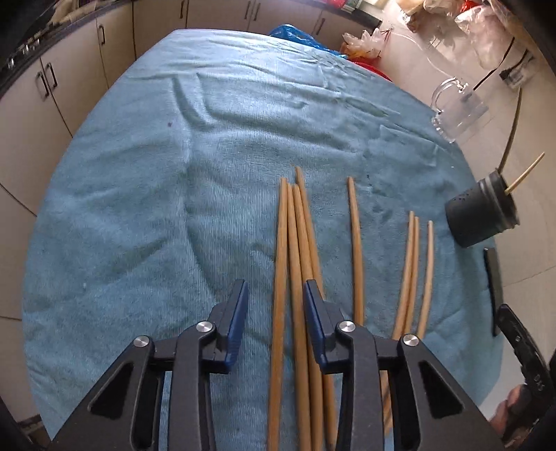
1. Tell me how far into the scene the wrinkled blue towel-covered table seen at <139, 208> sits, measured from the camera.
4.9 in
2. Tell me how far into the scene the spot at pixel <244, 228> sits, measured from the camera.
5.5 in
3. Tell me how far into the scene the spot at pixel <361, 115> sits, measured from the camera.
9.4 in
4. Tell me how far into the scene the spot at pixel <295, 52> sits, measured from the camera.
11.0 in
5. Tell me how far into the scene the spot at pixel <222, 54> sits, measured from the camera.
8.8 in
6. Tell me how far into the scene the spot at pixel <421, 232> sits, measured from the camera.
7.6 in
